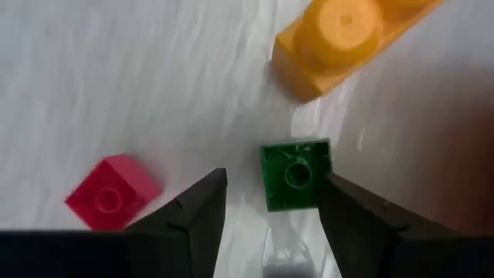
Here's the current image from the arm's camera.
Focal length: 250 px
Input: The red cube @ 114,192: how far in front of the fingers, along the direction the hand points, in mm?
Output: It's 10 mm.
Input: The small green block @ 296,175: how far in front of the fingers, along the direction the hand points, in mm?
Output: It's 12 mm.
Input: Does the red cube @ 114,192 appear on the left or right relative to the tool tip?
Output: From what I can see, left.
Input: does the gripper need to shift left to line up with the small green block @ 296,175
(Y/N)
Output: N
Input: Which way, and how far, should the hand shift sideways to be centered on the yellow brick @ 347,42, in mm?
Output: Around 22 mm to the right.
